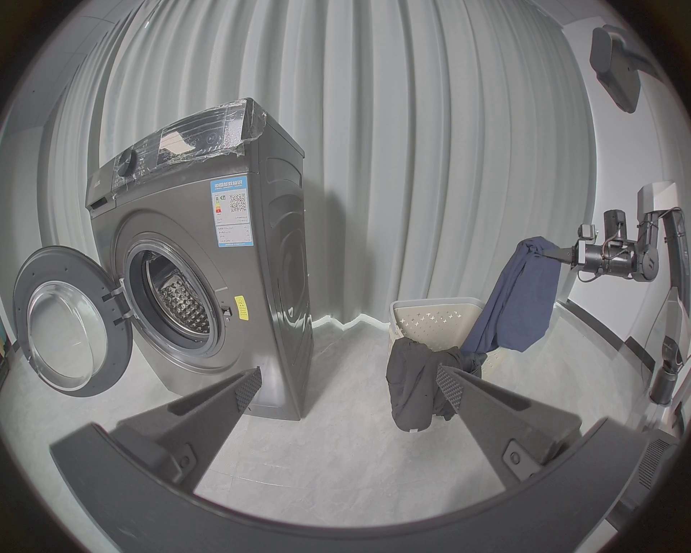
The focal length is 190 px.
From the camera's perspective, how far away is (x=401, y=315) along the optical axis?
0.622 metres

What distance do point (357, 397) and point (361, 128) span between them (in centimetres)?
108.6

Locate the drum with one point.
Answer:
[176,301]

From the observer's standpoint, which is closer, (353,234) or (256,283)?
(256,283)

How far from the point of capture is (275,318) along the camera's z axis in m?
0.363

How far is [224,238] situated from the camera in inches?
10.82

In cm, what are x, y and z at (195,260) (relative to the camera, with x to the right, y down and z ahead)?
(-28.8, -3.1, 29.9)

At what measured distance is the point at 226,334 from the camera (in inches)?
14.44

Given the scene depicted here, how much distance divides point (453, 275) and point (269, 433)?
1092mm

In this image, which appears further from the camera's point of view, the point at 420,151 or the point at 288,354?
the point at 420,151

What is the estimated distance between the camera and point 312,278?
91.7cm

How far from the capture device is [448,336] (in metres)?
0.679

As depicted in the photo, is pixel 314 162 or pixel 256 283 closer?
pixel 256 283

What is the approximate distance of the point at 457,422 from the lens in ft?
1.615

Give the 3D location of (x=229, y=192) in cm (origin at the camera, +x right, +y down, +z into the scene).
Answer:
(-17.8, -13.0, 24.5)

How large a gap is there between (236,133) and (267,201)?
0.128m

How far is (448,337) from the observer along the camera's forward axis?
681mm

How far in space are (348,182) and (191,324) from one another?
782 mm
